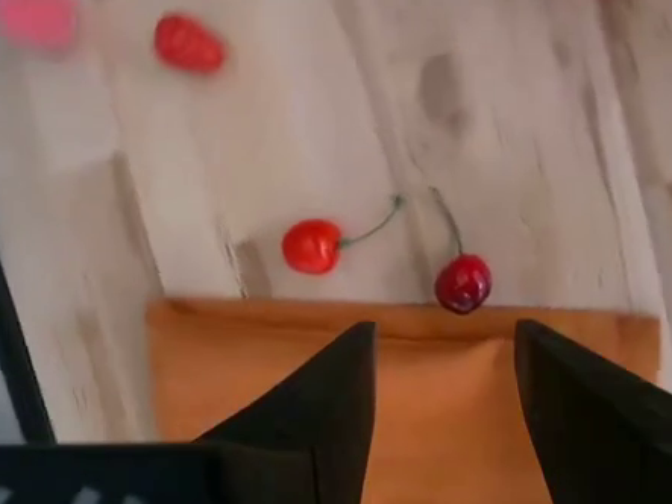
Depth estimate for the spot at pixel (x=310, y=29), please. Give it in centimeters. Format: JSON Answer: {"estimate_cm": 21.3}
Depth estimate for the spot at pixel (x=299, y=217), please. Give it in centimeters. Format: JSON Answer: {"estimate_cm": 22.5}
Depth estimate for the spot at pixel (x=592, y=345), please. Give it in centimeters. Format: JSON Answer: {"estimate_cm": 18.2}
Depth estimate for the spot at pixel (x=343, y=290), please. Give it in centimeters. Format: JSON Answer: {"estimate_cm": 22.2}
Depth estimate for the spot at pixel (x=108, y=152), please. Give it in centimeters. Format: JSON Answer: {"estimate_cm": 25.5}
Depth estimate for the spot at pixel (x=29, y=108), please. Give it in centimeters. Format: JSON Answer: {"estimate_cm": 26.8}
